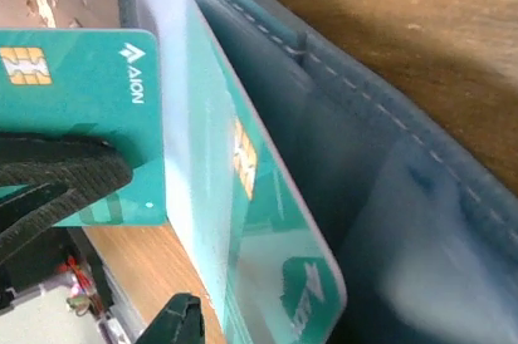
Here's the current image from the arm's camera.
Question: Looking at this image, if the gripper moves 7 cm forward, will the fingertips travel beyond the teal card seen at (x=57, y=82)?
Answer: Yes

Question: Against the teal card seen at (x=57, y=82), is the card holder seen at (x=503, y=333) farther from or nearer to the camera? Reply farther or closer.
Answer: closer

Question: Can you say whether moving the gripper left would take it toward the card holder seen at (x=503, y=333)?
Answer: No

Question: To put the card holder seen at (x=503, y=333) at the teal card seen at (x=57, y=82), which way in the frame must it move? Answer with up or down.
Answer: up

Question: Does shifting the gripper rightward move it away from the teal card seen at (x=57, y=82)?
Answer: Yes

